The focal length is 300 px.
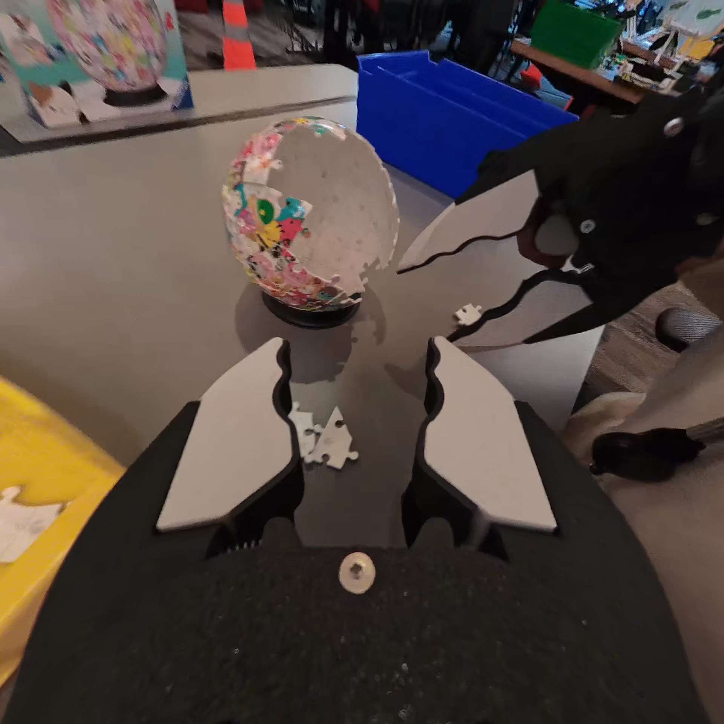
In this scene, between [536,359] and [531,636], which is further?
[536,359]

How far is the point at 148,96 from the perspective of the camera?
40.4 cm

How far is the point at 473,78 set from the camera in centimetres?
50.5

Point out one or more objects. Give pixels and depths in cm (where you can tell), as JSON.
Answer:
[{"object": "puzzle box", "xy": [94, 59], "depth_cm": 34.6}, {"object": "unfinished puzzle ball", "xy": [309, 211], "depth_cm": 17.4}, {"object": "black ring stand", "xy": [309, 313]}, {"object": "blue bin", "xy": [442, 117], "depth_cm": 39.1}, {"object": "grey tabletop", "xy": [117, 250], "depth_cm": 26.9}]

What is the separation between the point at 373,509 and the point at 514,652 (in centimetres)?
16.1

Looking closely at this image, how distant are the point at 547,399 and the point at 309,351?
215 mm

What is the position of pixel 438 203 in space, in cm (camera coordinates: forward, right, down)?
(43.7, 11.0, -22.9)

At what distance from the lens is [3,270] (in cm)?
23.5

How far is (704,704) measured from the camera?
5.13 inches

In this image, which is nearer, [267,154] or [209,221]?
[267,154]

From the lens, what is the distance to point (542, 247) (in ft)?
0.627

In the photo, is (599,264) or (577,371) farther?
(577,371)

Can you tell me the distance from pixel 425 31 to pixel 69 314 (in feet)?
12.772

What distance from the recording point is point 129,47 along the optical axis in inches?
14.30

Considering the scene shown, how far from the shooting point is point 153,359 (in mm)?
219

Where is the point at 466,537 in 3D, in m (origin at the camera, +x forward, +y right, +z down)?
(0.067, 0.023, 0.038)

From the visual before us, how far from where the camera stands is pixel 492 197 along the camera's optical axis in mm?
166

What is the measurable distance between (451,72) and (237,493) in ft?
2.327
